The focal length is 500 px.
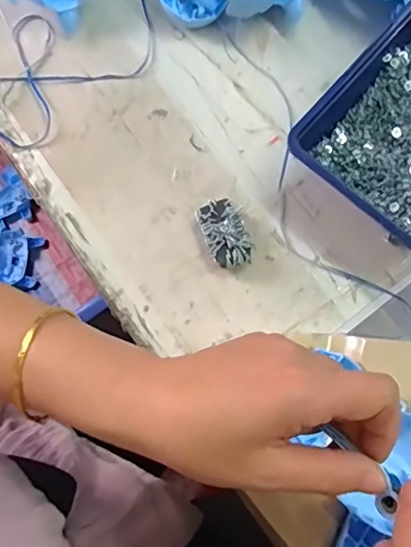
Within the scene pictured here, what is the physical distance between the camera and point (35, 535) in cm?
27.6

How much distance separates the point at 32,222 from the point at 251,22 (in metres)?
0.863

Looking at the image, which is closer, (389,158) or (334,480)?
(334,480)

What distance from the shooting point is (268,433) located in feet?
0.722

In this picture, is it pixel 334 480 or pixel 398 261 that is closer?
pixel 334 480

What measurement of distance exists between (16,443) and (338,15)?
45.4 centimetres

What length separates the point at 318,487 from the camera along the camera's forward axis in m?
0.228

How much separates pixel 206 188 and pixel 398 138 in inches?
6.09

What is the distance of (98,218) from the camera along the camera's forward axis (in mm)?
405

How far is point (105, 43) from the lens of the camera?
45.4 centimetres

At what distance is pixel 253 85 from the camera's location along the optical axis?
0.430m

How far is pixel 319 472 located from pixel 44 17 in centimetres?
44.6

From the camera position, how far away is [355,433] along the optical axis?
0.803 ft

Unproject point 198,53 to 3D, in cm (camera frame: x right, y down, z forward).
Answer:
(-0.5, -19.7, 43.9)

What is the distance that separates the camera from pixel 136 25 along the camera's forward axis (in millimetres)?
454

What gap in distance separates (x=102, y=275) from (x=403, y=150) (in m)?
0.252

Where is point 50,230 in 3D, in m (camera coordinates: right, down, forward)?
(-0.353, -0.102, 1.170)

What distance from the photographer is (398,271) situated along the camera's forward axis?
0.376 meters

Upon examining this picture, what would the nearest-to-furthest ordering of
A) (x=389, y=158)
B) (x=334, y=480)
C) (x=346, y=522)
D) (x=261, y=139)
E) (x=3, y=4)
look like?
(x=334, y=480) → (x=346, y=522) → (x=389, y=158) → (x=261, y=139) → (x=3, y=4)

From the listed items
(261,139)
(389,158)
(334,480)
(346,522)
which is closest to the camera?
(334,480)

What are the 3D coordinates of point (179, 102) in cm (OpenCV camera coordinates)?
(-2.1, -15.0, 43.1)

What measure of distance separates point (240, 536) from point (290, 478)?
13.24 inches

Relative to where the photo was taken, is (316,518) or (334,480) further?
(316,518)
